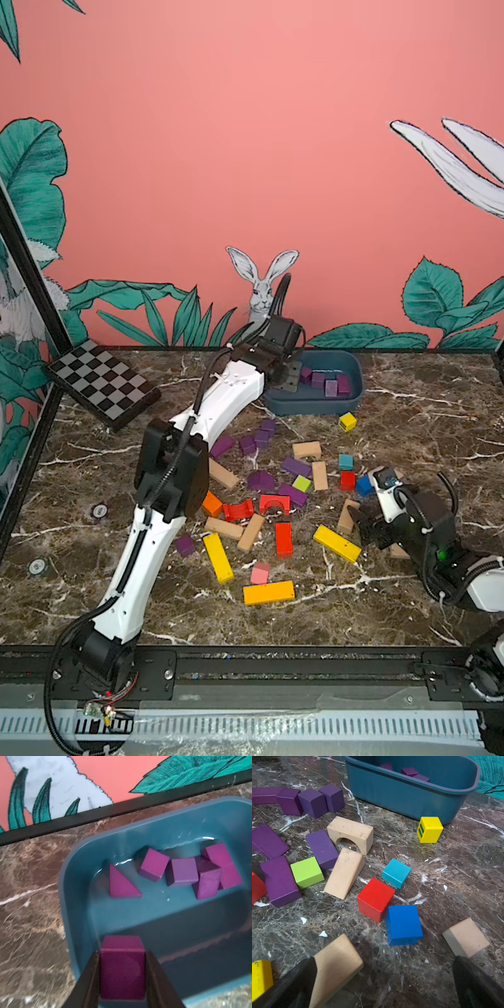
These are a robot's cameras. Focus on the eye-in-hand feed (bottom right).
The approach depth from the fingertips to the red cube located at <374, 898> is about 6 centimeters.
The approach depth from the fingertips to the lime-green cube located at <306, 871> is about 10 centimeters.
The approach depth from the fingertips to the loose purple bricks located at <279, 880> is about 9 centimeters.
The approach depth from the fingertips to the tan arch located at <350, 832> is about 14 centimeters.
The approach depth from the fingertips to the blue cube located at <404, 924> is about 4 centimeters.
I need to move sideways to line up with the tan arch located at <350, 832>, and the move is 5 centimeters left.
In my own camera frame, to point at the lime-green cube located at <306, 871> I have to go up.
To line the gripper up with the loose purple bricks located at <279, 880>, it needs to move 12 centimeters left.
